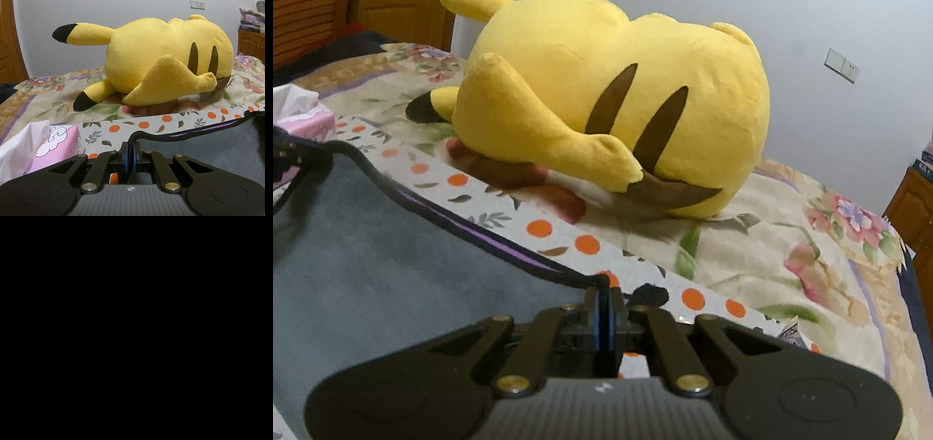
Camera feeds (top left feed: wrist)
Question: Could you work out the distance between the floral bedspread near (36,94) and the dark grey towel near (215,151) in inches? Just the number.
Answer: 23.4

Question: please estimate depth for the pink tissue box near (54,147)
I need it in inches. Just the number.
Answer: 6.1

Question: Which is nearer in depth, the floral bedspread near (36,94) or the dark grey towel near (215,151)?
Answer: dark grey towel

Question: For this photo, is the point at (229,75) or the point at (85,61) closer to the camera?
Answer: point at (229,75)

Question: Compared with the point at (207,163), is the point at (98,21) farther from the camera?
Answer: Yes.

Question: please estimate depth for the point at (212,10)
I need it in inches. Just the number.
Answer: 42.0

Question: For this image, determine the depth of the point at (61,69). I need it in inches. Just the number.
Answer: 53.8

Question: Could you estimate how far the point at (78,52) is from the camera in inches? Just the number.
Answer: 51.0

